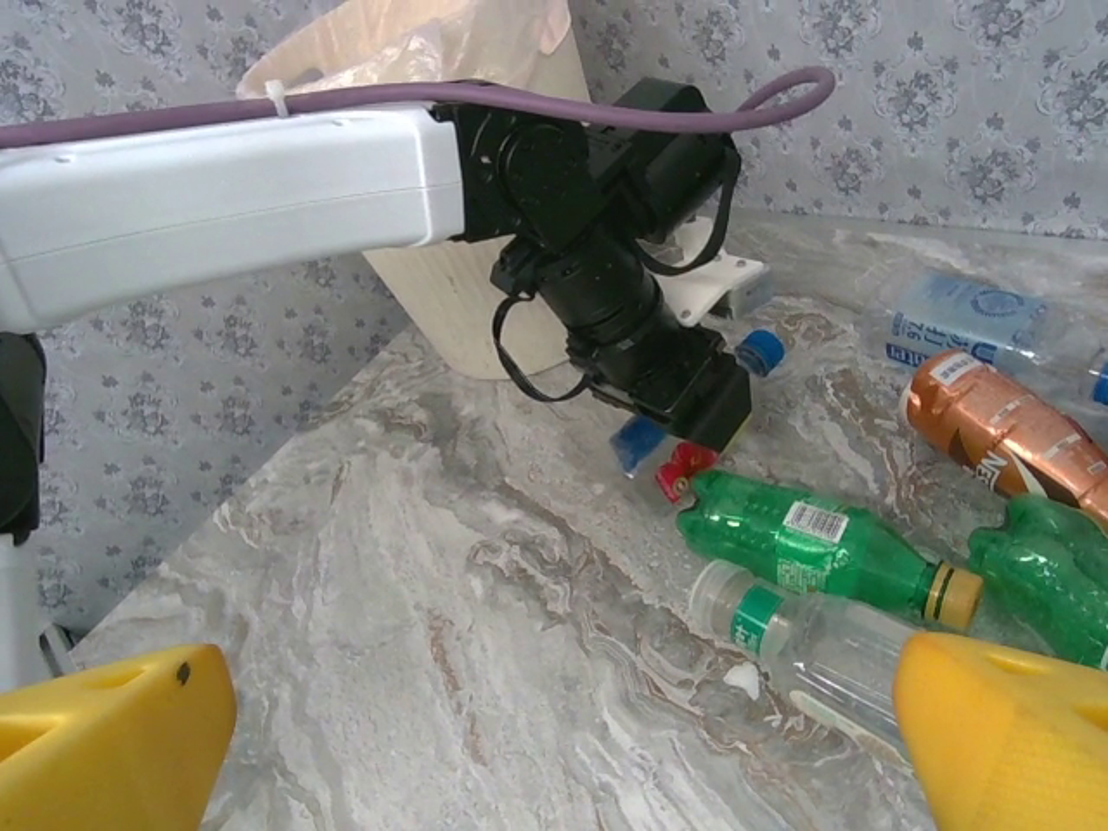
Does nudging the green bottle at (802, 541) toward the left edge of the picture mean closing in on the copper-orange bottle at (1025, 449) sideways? no
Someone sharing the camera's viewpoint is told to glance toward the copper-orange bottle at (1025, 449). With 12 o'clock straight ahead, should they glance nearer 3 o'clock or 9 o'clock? 3 o'clock
